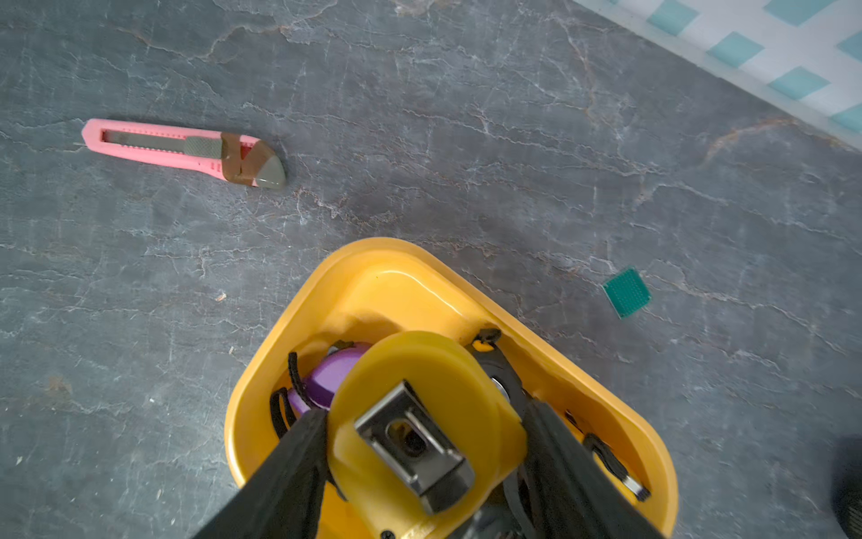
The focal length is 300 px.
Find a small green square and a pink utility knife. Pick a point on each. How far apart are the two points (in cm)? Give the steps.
Small green square: pixel (626, 293), depth ~ 24.0 cm
Pink utility knife: pixel (186, 150), depth ~ 22.9 cm
Gap in the image plane ~ 35.6 cm
Depth gap = 24.0 - 22.9 = 1.1 cm
Total distance = sqrt(gap in the image plane**2 + depth gap**2) = sqrt(35.6**2 + 1.1**2) = 35.6 cm
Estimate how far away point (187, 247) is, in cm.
24.0
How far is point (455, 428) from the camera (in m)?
0.09
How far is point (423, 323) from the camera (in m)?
0.24
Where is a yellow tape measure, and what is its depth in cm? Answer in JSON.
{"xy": [410, 373], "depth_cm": 9.0}
